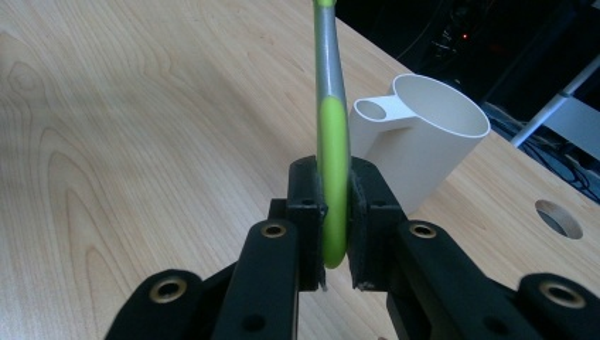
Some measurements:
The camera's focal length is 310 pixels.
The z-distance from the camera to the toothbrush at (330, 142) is 8 centimeters.
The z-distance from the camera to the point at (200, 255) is 20 centimeters.
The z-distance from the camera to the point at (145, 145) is 25 centimeters.
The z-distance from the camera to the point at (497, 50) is 157 centimeters.
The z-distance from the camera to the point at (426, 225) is 7 centimeters.
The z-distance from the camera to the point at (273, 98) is 34 centimeters.
